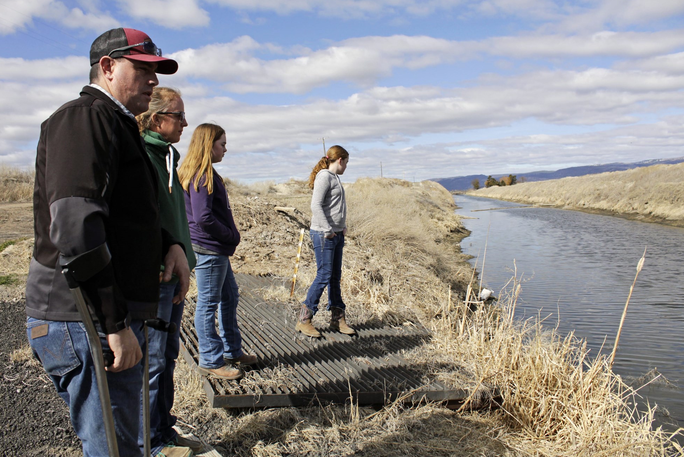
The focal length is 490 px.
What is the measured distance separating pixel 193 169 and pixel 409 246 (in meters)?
9.83

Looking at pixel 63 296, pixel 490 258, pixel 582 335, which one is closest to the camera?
pixel 63 296

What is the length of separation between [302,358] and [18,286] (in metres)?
4.69

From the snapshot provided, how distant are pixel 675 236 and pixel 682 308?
12.2 metres

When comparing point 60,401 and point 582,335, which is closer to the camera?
point 60,401

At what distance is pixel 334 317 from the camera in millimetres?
5322

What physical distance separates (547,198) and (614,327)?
48.0m

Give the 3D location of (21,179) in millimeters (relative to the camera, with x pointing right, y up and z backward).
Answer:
(-11555, 1766, -17735)

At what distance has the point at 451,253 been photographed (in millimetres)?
15028

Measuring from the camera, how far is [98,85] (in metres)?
1.88

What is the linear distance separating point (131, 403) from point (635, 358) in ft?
25.4

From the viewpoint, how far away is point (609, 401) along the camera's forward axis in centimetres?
427

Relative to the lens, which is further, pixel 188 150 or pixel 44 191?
pixel 188 150

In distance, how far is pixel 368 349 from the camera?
518cm

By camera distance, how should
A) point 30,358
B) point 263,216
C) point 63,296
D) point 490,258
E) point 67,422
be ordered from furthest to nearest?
1. point 490,258
2. point 263,216
3. point 30,358
4. point 67,422
5. point 63,296

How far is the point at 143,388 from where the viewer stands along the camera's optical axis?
209 centimetres

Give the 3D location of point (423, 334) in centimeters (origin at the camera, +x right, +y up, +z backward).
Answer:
(102, -132, -612)

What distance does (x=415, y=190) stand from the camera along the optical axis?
40789 millimetres

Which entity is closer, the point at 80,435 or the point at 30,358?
the point at 80,435

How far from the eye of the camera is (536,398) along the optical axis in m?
4.36

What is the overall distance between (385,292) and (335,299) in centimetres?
251

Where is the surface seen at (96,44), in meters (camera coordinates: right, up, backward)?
(-0.94, 0.71, -1.89)

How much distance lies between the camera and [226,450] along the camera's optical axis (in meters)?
3.21
